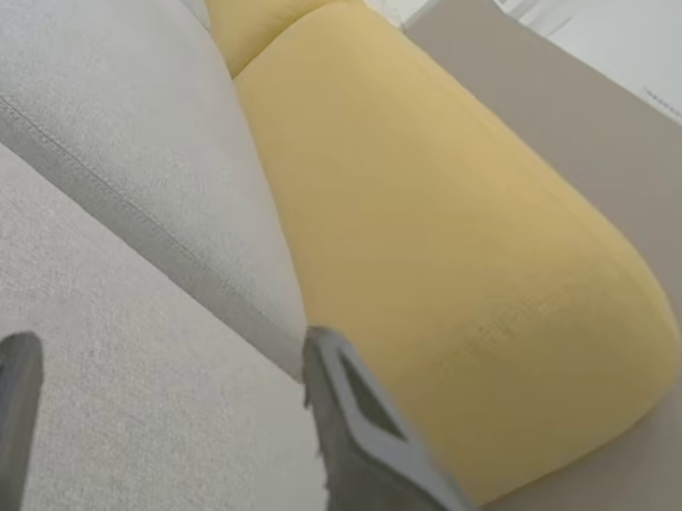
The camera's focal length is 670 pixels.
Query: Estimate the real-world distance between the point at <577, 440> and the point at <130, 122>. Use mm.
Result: 658 millimeters
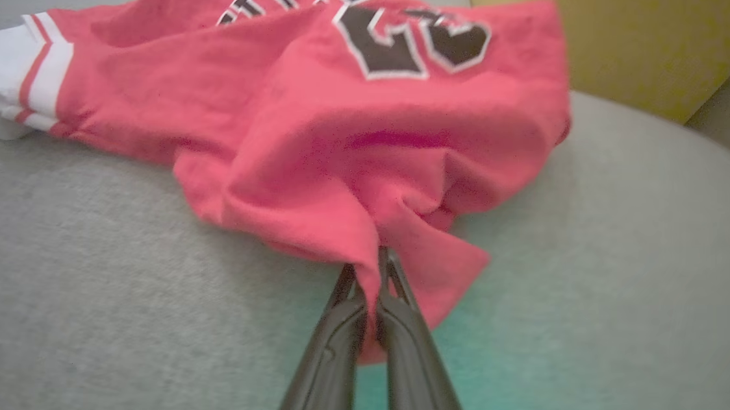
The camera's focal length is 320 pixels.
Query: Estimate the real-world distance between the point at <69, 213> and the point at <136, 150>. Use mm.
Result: 40 millimeters
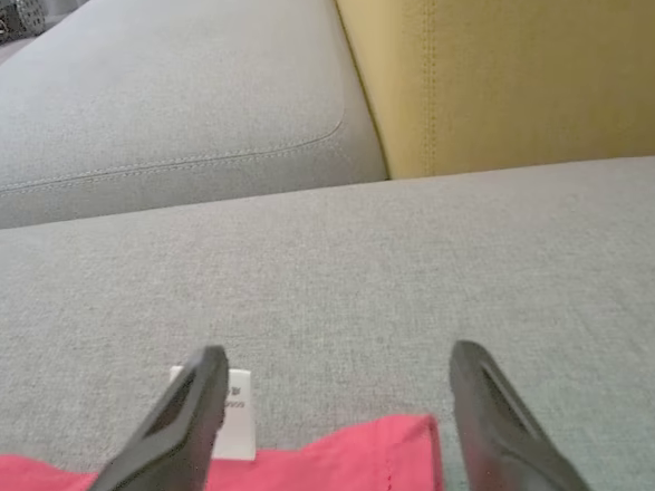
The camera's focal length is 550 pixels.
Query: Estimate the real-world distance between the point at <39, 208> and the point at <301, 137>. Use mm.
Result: 257 millimeters
